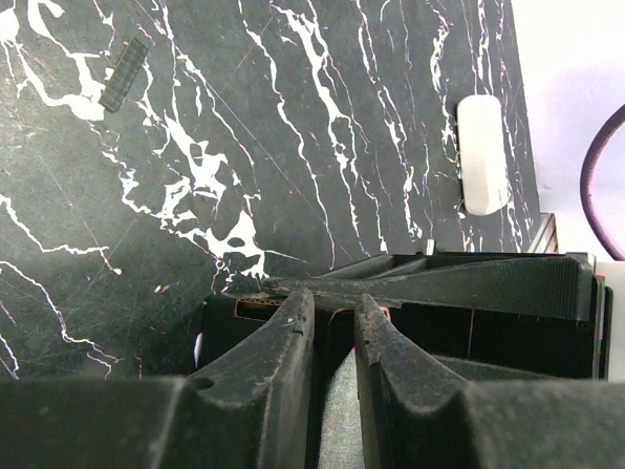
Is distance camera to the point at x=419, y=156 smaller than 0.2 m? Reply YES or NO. NO
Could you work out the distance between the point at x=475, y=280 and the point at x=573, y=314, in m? 0.036 m
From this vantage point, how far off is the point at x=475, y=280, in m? 0.172 m
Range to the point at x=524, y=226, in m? 0.564 m
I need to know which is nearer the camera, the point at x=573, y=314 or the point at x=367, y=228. The point at x=573, y=314
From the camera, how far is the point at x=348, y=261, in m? 0.276 m
